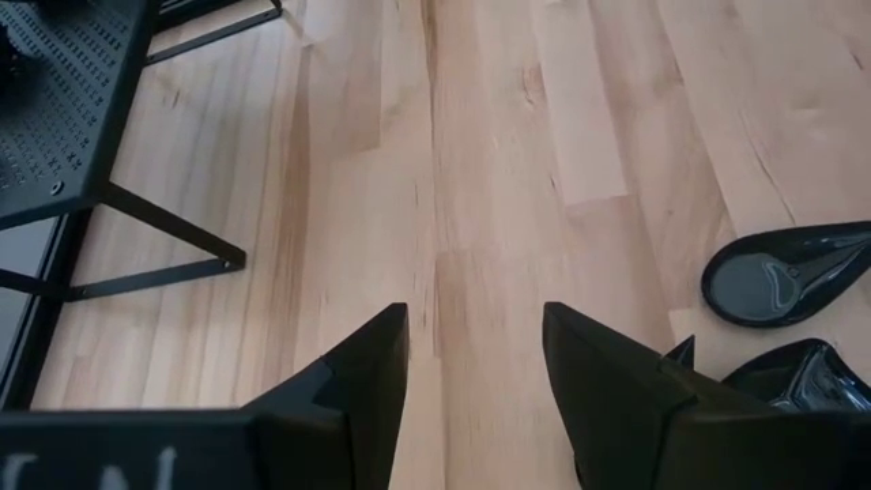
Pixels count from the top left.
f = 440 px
(1) Would a move to the left bring the gripper in line with the glossy black teardrop plate located at (781, 271)?
Solution: No.
(2) How far does the camera sit from the glossy black teardrop plate located at (781, 271)? A rough figure will do.
Solution: ~23 cm.
